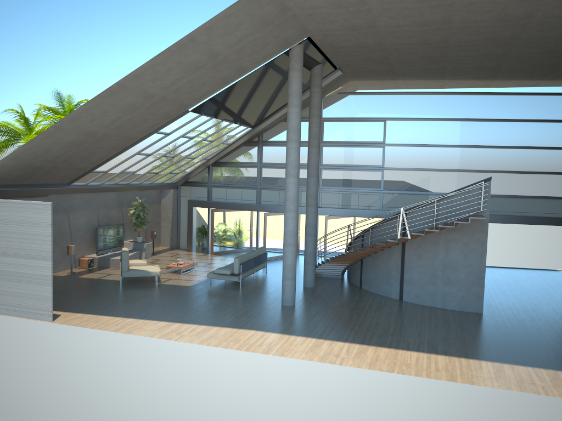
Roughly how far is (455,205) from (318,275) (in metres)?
5.89

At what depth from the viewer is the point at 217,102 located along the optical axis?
13988mm

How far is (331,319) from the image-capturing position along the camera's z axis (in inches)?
474

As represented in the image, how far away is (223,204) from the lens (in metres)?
20.5

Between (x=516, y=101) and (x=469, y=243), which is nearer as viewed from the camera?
(x=469, y=243)

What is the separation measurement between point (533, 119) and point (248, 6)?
41.2 feet

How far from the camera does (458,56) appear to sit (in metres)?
14.2

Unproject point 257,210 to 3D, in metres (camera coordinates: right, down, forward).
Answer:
(-0.95, 0.01, 19.81)

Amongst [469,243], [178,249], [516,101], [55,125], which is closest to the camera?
[55,125]

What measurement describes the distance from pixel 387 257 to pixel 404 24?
6.46m

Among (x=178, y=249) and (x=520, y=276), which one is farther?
(x=178, y=249)

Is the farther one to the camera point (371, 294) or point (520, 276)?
point (520, 276)

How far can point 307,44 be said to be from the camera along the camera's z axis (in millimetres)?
12850

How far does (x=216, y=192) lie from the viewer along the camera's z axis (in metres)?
20.9

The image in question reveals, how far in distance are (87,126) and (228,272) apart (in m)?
5.88

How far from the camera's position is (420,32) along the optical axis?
39.2ft

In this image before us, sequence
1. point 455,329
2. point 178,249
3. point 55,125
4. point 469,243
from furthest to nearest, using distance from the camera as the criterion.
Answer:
point 178,249, point 469,243, point 455,329, point 55,125

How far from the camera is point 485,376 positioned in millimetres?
8816

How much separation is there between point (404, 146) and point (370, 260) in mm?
5437

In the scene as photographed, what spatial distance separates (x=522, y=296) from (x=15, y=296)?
1418 centimetres

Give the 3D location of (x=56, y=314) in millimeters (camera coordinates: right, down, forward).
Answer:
(-5429, 2519, 11786)

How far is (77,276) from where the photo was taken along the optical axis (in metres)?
15.9

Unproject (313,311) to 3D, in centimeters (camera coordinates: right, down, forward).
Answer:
(85, 264, 1267)
